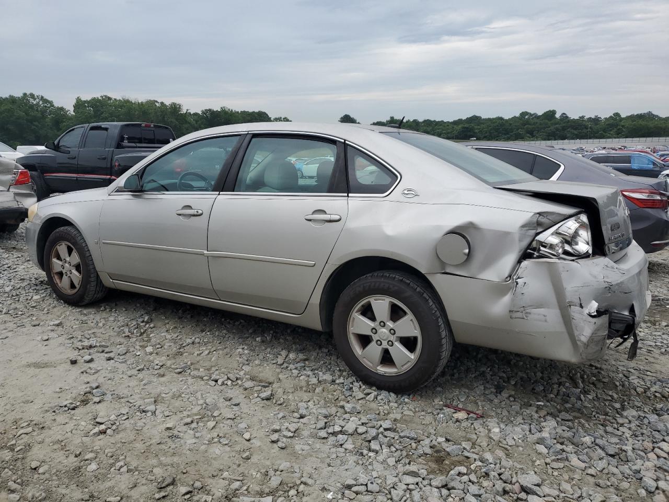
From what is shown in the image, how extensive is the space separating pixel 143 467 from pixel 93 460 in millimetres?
261

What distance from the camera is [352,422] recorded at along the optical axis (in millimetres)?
2980

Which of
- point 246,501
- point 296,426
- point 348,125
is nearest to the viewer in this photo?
point 246,501

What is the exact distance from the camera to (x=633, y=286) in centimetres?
292

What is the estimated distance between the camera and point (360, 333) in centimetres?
328

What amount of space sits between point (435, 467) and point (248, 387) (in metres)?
1.32

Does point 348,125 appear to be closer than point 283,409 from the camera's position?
No

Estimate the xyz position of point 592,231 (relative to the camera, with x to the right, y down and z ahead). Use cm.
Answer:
(139, -11, 295)

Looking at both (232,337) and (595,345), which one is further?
(232,337)

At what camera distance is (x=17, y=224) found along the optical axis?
835 cm

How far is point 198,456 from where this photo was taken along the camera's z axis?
105 inches

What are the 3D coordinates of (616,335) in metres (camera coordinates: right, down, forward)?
(1.46, 0.44, 2.84)

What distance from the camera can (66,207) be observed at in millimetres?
4836

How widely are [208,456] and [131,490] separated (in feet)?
1.26

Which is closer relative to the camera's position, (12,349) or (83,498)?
(83,498)

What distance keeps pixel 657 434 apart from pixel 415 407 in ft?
4.13

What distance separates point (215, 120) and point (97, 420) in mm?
76659

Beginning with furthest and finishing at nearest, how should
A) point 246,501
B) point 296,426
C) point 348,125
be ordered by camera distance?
point 348,125, point 296,426, point 246,501

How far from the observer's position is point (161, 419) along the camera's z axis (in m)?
3.01

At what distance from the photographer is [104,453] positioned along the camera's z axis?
8.80 ft

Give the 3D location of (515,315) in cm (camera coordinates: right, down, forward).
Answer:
(92, 32, 278)

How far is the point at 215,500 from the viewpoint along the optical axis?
2361 mm

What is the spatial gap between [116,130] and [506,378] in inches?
391
